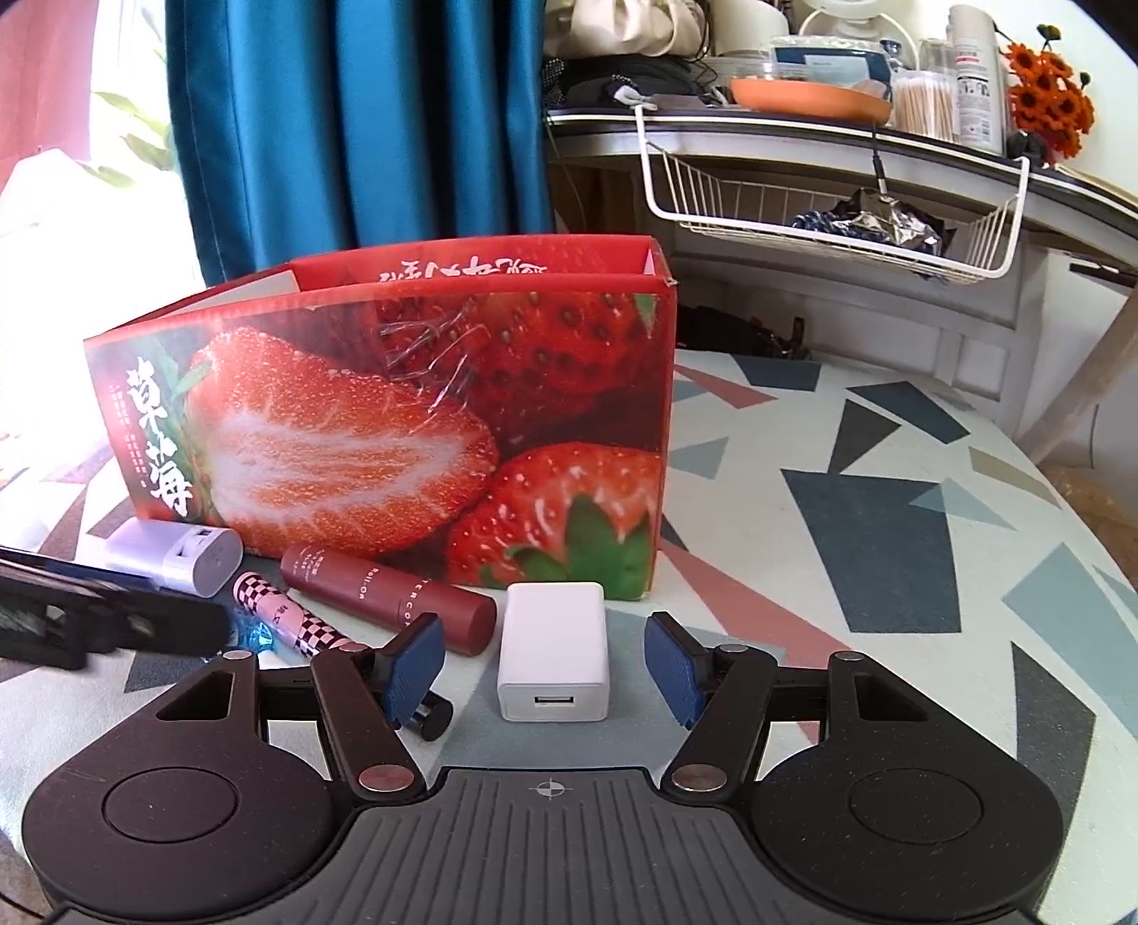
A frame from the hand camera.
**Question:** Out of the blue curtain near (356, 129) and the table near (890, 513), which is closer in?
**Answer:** The table

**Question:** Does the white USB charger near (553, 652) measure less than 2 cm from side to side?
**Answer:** No

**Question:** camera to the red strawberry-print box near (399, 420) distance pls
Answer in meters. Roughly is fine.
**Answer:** 0.19 m

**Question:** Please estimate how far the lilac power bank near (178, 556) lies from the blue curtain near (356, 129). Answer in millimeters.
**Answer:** 463 mm

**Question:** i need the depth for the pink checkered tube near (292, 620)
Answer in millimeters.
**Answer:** 188 mm

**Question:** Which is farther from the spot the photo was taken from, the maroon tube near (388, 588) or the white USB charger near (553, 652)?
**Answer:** The maroon tube

